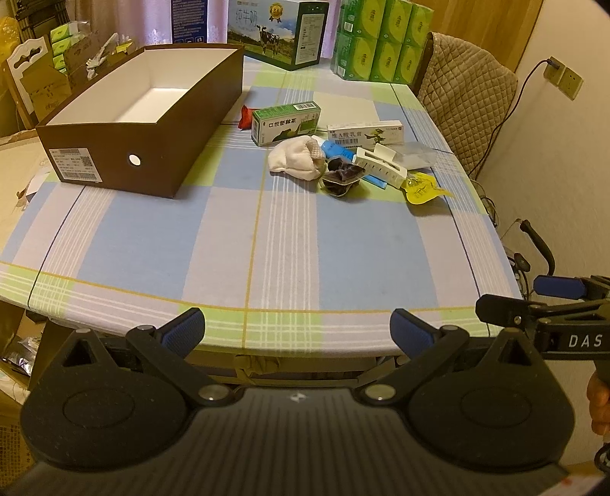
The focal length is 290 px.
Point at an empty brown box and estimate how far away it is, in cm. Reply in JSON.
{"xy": [160, 126], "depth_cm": 27.1}
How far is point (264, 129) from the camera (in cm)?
42.6
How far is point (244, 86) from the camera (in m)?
0.581
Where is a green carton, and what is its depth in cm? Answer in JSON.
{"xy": [284, 122], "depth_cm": 43.3}
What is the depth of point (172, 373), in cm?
6.5
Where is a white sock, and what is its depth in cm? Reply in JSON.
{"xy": [295, 158], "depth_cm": 36.9}
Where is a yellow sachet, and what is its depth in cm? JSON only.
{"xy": [421, 188], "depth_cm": 40.2}
